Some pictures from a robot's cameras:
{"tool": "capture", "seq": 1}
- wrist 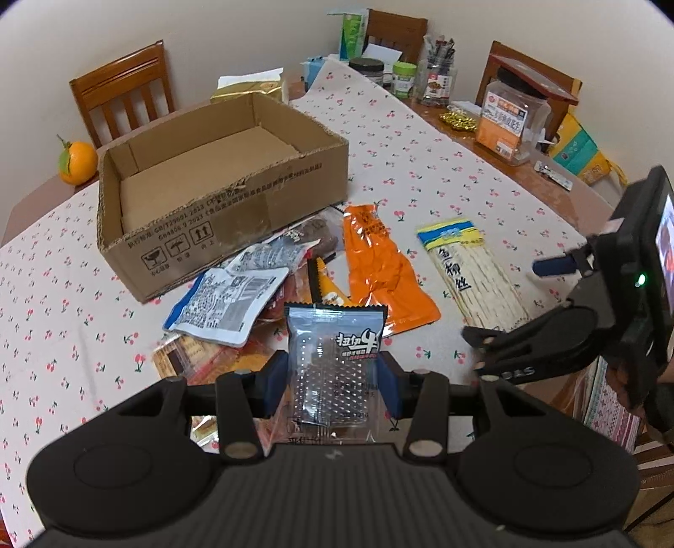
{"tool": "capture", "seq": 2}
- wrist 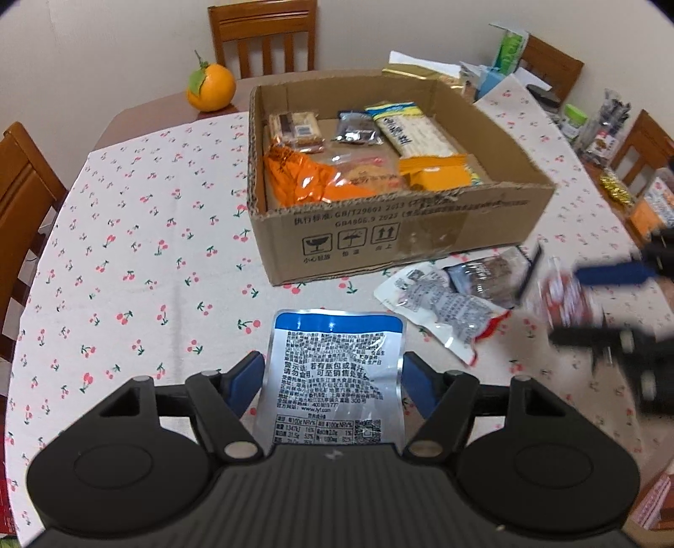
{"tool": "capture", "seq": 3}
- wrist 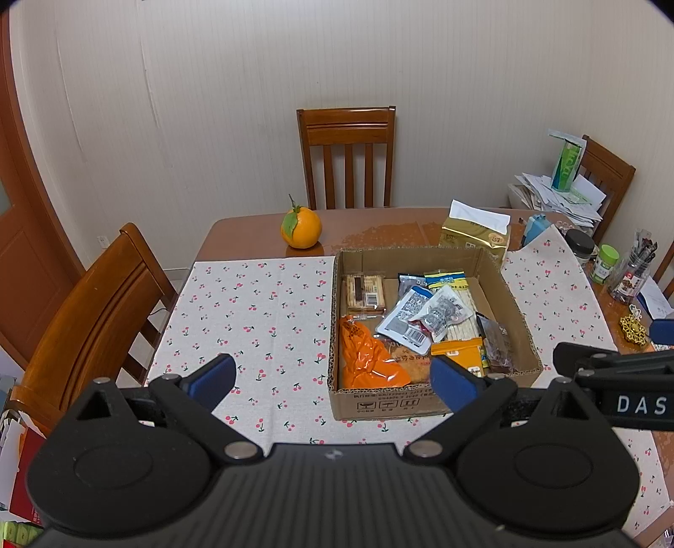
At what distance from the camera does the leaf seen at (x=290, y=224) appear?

about 574 mm

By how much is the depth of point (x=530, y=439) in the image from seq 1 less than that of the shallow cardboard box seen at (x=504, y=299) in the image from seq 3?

353 mm

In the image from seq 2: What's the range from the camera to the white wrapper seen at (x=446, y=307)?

about 211 mm

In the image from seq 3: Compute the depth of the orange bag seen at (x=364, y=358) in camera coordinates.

about 369 mm

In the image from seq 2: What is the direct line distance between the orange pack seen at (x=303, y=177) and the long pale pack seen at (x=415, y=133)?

about 161 mm

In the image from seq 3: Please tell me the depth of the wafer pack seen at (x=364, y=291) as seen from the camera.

about 468 mm

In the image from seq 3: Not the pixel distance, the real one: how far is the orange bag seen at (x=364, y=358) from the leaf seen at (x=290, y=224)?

about 310 mm

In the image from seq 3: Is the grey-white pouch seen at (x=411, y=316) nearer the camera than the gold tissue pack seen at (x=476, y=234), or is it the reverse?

the grey-white pouch

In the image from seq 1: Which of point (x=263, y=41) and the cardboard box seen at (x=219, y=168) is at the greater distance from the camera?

point (x=263, y=41)

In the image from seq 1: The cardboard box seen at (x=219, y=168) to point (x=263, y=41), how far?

about 1132 mm

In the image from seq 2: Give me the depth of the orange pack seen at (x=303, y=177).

about 244 mm

